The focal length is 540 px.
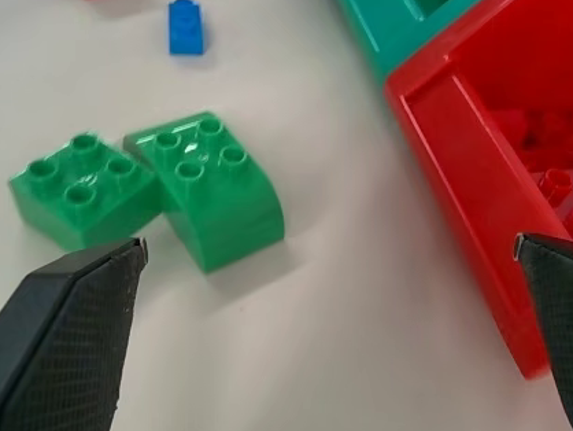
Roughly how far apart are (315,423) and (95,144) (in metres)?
0.111

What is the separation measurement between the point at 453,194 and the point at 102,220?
0.111 m

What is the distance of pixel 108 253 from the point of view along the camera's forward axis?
9.0 centimetres

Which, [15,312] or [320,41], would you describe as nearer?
[15,312]

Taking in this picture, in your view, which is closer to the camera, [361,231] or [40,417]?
[40,417]

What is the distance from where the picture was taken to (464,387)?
6.05 inches

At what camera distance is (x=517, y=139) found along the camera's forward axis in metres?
0.199

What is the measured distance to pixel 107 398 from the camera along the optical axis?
0.268 feet

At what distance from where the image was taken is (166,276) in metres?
0.173

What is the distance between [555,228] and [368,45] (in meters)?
0.113

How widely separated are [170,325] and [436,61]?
12.7 centimetres

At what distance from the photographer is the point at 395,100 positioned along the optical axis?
0.657 ft

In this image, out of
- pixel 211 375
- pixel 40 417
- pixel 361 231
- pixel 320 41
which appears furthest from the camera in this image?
pixel 320 41

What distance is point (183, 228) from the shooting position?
0.576 ft

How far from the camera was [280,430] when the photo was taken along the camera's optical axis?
0.143m

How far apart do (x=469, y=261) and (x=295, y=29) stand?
0.531 feet

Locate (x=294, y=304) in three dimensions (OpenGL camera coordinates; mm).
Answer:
(2, -27, -170)

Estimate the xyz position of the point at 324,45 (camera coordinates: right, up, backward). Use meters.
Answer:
(0.019, 0.084, -0.268)

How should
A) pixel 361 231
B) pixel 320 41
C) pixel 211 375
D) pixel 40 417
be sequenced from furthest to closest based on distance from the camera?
pixel 320 41
pixel 361 231
pixel 211 375
pixel 40 417

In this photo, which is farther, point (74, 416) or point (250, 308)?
point (250, 308)

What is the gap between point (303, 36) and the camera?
272 millimetres

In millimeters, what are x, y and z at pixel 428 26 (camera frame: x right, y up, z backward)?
(53, 71, -200)

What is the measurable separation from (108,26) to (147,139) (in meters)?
0.099
